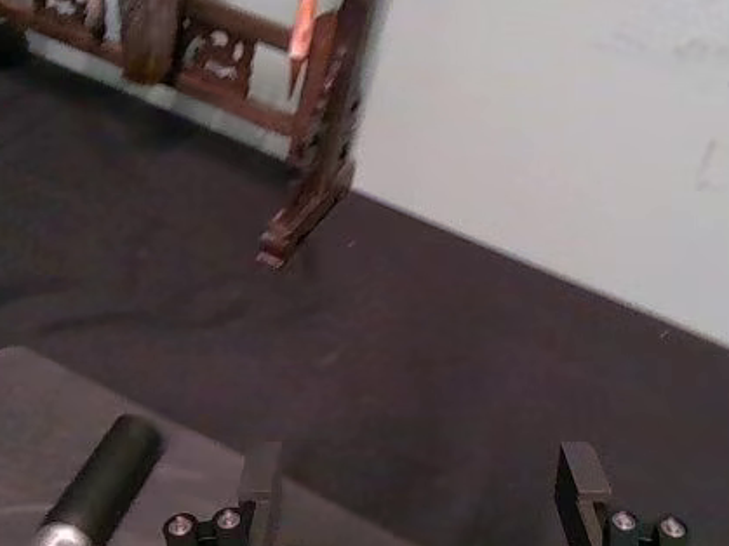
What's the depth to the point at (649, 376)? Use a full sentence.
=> From the viewpoint of this photo, the point at (649, 376) is 14.0 in away.
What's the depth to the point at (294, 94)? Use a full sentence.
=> From the viewpoint of this photo, the point at (294, 94) is 16.1 in away.
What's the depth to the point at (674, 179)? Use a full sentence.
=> From the viewpoint of this photo, the point at (674, 179) is 14.1 in away.
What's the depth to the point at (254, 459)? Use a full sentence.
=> From the viewpoint of this photo, the point at (254, 459) is 6.1 in away.
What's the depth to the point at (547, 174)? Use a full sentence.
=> From the viewpoint of this photo, the point at (547, 174) is 15.2 in away.
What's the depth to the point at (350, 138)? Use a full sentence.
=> From the viewpoint of this photo, the point at (350, 138) is 16.5 in away.
